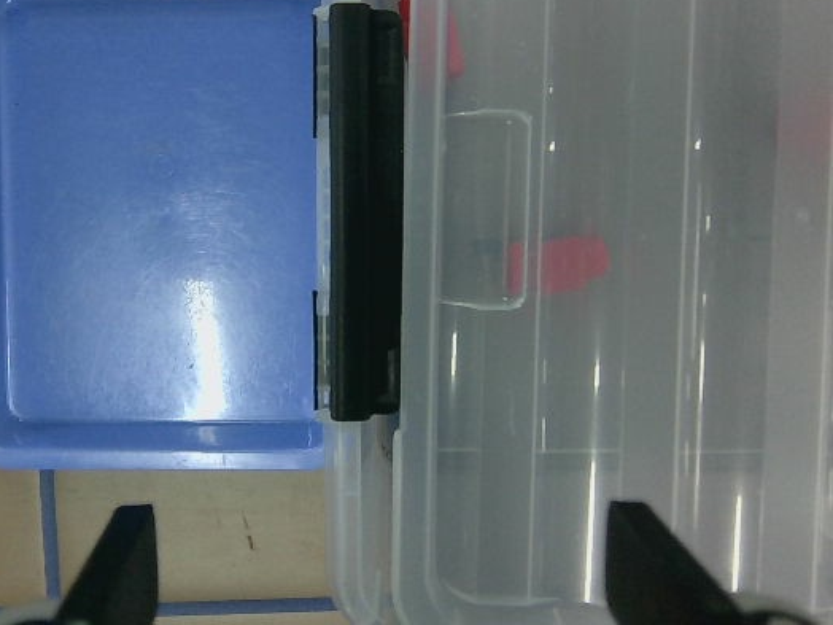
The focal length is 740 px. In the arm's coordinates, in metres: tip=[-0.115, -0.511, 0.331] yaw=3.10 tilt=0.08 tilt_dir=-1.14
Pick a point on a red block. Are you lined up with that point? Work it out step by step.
Red block: pixel (560, 263)
Where the gripper would land: (370, 365)
Error right in the image: about 0.085 m
Error up in the image: about 0.044 m
Image right, in the arm's axes = (cos(yaw), sin(yaw)) = (cos(3.10), sin(3.10)) = (-0.999, 0.042)
Image up, in the arm's axes = (-sin(yaw), cos(yaw)) = (-0.042, -0.999)
Move = error right * image right + error up * image up = 0.085 * (-0.999, 0.042) + 0.044 * (-0.042, -0.999) = (-0.087, -0.040) m
New position = tip + move = (-0.115, -0.511) + (-0.087, -0.040) = (-0.202, -0.551) m
Distance to move = sqrt((-0.087)^2 + (-0.040)^2) = 0.096 m
Lined up (within 0.02 m)? 0.096 >= 0.02, so no
